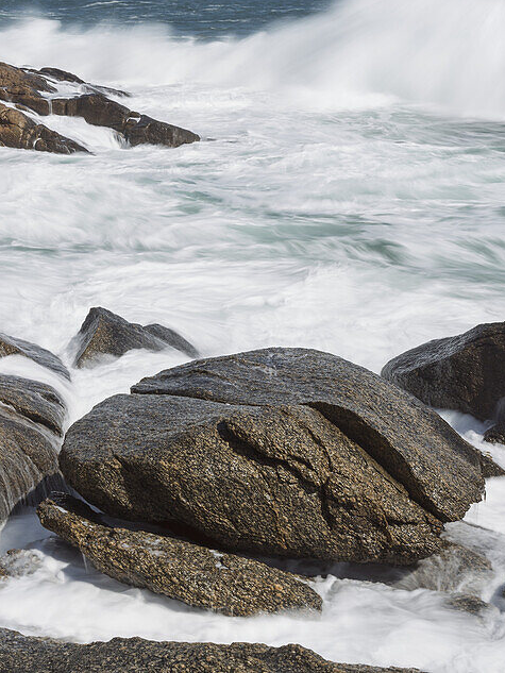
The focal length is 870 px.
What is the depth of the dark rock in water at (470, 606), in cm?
393.2
